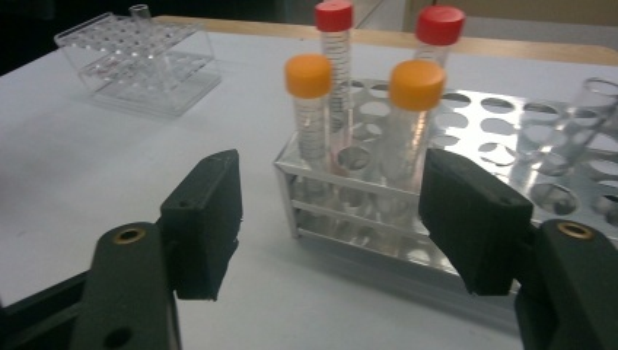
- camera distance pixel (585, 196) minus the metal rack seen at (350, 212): -5 cm
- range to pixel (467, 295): 19 cm
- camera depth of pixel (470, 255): 8 cm
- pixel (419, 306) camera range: 18 cm
